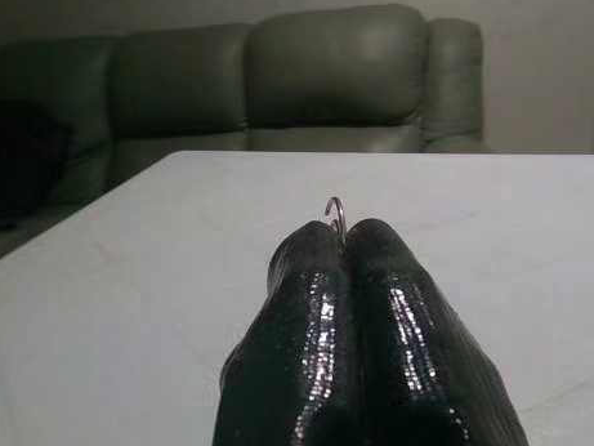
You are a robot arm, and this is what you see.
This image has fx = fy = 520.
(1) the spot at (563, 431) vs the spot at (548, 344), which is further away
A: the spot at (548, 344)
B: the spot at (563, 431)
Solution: A
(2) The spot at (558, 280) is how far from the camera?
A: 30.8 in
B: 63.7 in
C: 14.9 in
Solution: C
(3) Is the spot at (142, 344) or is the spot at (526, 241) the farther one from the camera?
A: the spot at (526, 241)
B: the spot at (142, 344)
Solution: A
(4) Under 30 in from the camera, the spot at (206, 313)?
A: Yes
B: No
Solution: A
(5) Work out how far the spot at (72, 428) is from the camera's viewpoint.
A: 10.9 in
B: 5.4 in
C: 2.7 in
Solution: A
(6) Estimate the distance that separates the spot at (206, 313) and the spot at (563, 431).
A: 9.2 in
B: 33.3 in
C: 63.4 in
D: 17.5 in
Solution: A
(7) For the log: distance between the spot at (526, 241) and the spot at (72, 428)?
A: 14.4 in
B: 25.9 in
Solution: A
